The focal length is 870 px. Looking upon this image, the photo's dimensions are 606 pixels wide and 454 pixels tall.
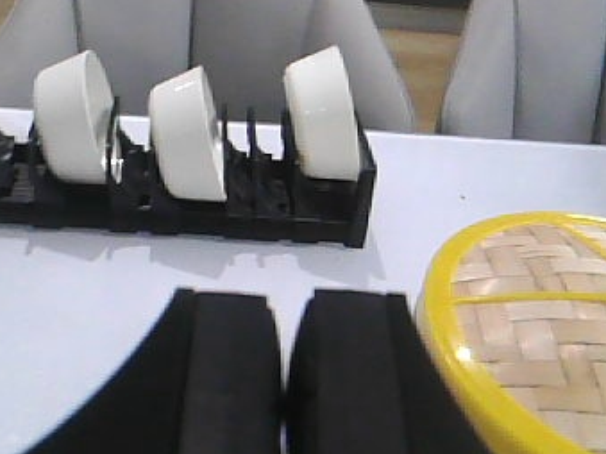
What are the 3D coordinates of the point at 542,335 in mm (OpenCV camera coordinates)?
(116, 52, 433)

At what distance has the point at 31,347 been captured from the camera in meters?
0.602

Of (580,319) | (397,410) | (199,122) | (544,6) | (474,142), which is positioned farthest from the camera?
(544,6)

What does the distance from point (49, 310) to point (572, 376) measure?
1.243ft

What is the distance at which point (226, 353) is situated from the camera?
0.099 m

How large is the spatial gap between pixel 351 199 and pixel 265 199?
0.073 meters

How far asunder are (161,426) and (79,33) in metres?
0.962

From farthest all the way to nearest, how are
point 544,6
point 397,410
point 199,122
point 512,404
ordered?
point 544,6 > point 199,122 > point 512,404 > point 397,410

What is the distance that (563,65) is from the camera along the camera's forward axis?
44.35 inches

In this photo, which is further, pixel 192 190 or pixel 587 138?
pixel 587 138

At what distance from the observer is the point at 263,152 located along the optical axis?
0.827 m

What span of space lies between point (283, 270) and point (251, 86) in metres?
0.392

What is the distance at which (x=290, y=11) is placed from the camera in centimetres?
102.0

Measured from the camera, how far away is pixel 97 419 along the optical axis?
0.083 meters

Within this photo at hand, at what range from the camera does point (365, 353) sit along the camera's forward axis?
99mm

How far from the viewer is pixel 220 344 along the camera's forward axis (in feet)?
0.329

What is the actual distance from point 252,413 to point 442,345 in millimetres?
353

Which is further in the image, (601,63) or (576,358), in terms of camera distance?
(601,63)

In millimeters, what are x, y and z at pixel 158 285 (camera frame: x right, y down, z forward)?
(-111, 44, 678)

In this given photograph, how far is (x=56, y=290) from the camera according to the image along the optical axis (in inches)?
25.87

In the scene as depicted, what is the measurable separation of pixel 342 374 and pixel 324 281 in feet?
2.023

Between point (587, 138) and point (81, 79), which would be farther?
point (587, 138)

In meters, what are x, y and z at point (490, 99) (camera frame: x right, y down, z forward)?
(0.227, -0.155, 1.057)
